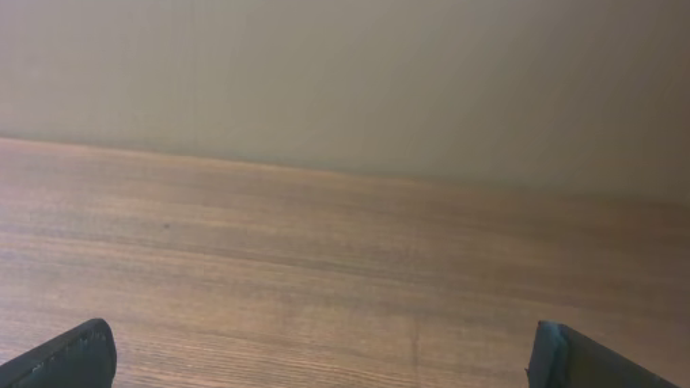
Query: Taking 30 cm as the threshold, is the point at 405,171 beyond it from the camera? Reply YES or NO.
Result: YES.
Query: Taking 20 cm as the threshold, is the point at 348,235 beyond it from the camera? Reply YES or NO.
Result: YES.
Query: Taking 50 cm as the threshold, is the point at 200,291 beyond it from the camera? Reply YES or NO.
Result: NO.
Query: Taking 13 cm as the threshold, is the point at 67,345 beyond it from the camera? Reply YES or NO.
Result: NO.
Query: Taking 80 cm as the threshold, is the point at 45,305 beyond it from the camera? Reply YES or NO.
Result: NO.
Query: Taking 90 cm as the threshold, is the point at 444,216 beyond it from the camera? Reply YES or NO.
Result: NO.
